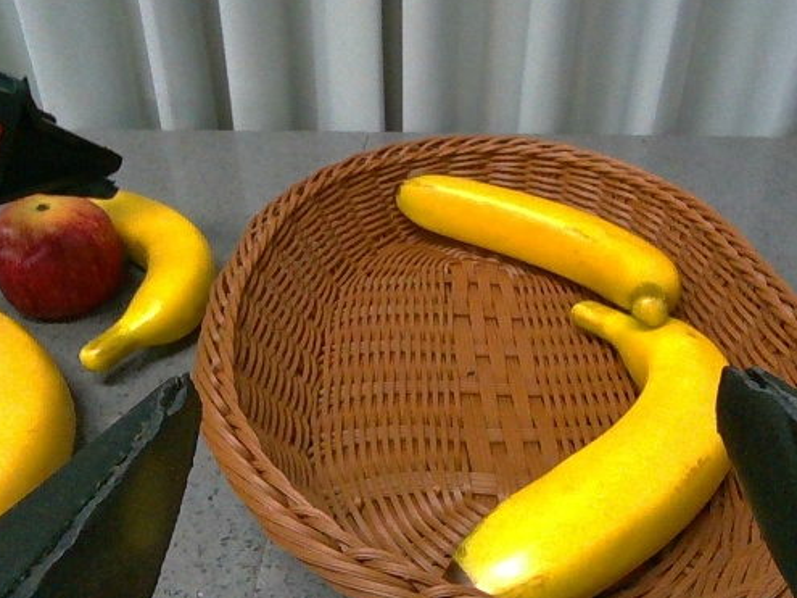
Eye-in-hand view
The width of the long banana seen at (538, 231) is 3.9 cm.
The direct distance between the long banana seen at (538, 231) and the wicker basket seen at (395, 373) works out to 12.1 cm.
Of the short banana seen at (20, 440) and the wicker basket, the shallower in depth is the short banana.
